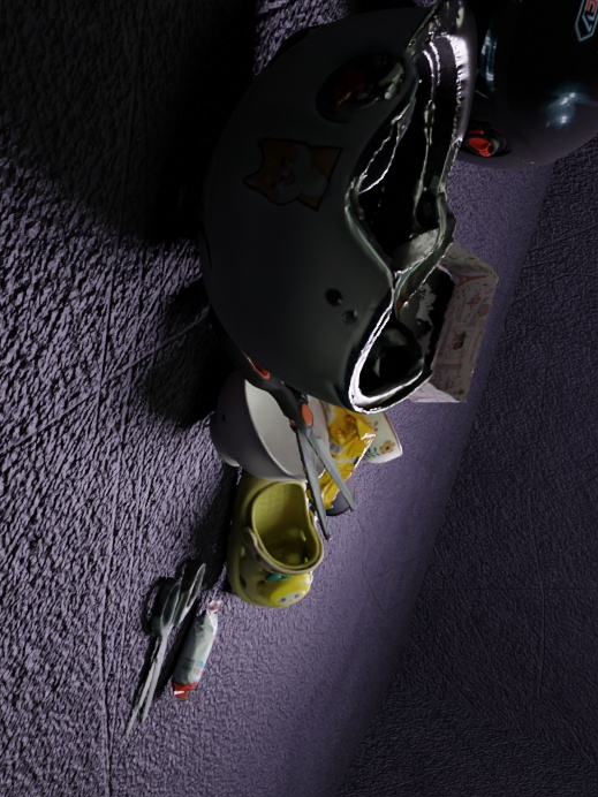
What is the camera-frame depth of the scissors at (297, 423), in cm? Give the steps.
Edge pixels: (214, 317), (331, 539)
Physical size parallel to the image plane ≈ 19.7 cm
Size in the image = √((331 − 214)² + (539 − 317)²) = 251 px
Focal length ≈ 1060 px
Distance = focal length × physical size ÷ size in the image = 1060 × 19.7 ÷ 251 = 83.2 cm
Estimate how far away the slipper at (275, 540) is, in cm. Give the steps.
Edge pixels: (275, 481), (275, 607)
Physical size parallel to the image plane ≈ 12.5 cm
Size in the image = 607 − 481 = 126 px
Distance = focal length × physical size ÷ size in the image = 1060 × 12.5 ÷ 126 = 105.2 cm
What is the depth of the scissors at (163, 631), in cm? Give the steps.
Edge pixels: (200, 561), (125, 733)
Physical size parallel to the image plane ≈ 16.8 cm
Size in the image = √((200 − 125)² + (733 − 561)²) = 188 px
Distance = focal length × physical size ÷ size in the image = 1060 × 16.8 ÷ 188 = 94.7 cm
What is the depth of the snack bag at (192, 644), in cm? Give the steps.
Edge pixels: (214, 600), (180, 699)
Physical size parallel to the image plane ≈ 10.3 cm
Size in the image = √((214 − 180)² + (699 − 600)²) = 105 px
Distance = focal length × physical size ÷ size in the image = 1060 × 10.3 ÷ 105 = 104.0 cm
